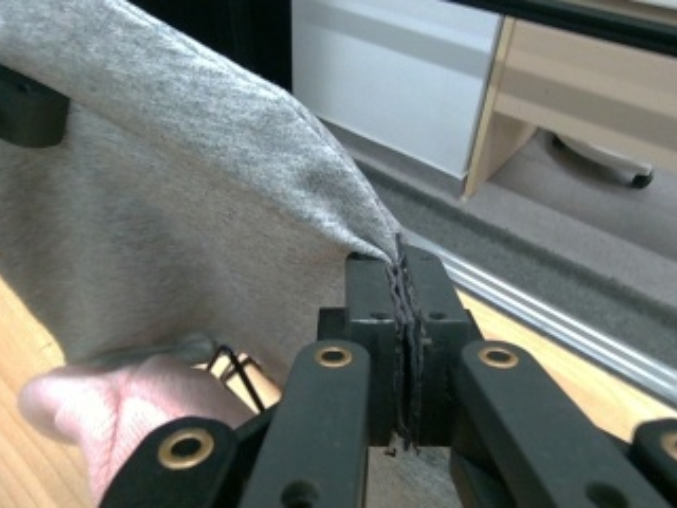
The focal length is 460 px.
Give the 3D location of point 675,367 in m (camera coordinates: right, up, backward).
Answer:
(0.805, -0.270, -1.067)

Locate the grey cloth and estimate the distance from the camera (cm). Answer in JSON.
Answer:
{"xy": [166, 200], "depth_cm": 15.3}

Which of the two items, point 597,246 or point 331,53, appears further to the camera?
point 331,53

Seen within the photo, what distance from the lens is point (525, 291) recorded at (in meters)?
1.237

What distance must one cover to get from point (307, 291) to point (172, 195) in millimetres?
54

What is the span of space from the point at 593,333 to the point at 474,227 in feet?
1.507

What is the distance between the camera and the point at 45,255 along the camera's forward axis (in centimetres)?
17.7

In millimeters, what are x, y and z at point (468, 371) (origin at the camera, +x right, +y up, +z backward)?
(20, -18, -69)

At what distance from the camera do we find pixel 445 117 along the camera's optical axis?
1414 mm

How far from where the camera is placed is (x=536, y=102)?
1.242 metres

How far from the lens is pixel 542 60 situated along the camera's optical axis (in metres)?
1.174

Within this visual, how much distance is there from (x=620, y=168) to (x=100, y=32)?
1823 millimetres

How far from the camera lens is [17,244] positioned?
6.80 inches

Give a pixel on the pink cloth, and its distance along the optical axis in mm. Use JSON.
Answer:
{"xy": [125, 413], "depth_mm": 166}

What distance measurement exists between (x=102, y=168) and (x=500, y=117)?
144.6 centimetres

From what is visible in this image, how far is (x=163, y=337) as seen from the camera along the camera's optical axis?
0.198 m

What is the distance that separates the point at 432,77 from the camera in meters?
1.368

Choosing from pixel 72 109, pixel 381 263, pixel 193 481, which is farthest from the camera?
pixel 72 109
